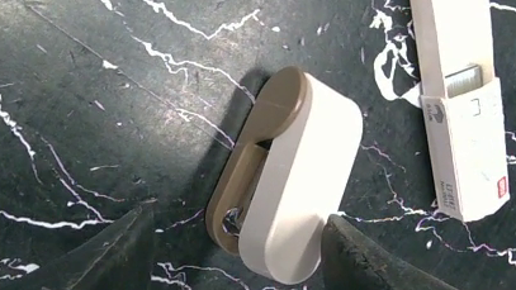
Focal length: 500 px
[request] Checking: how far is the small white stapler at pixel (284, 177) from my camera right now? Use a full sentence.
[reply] The small white stapler at pixel (284, 177) is at a depth of 5.8 in.
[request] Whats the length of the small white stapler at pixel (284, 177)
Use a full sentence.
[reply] Physically, the small white stapler at pixel (284, 177) is about 2.4 in in length.
